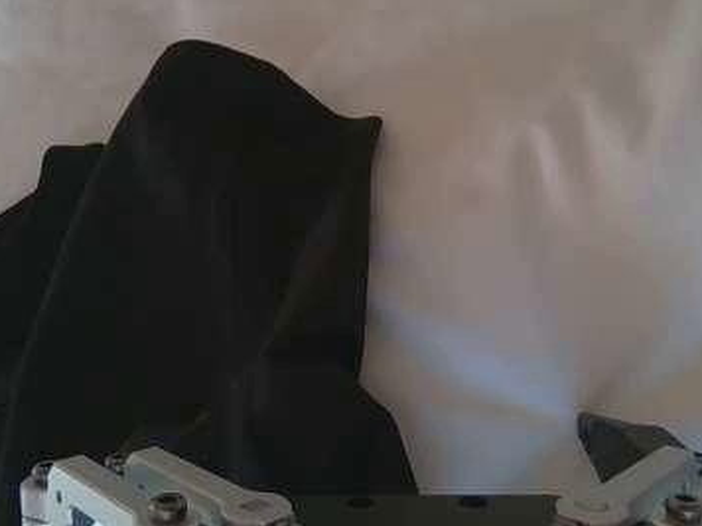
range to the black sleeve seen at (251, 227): 287 millimeters
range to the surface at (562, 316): 208 millimeters
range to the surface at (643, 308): 197 millimeters
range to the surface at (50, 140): 410 millimeters
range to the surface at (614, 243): 210 millimeters
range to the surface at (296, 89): 321 millimeters
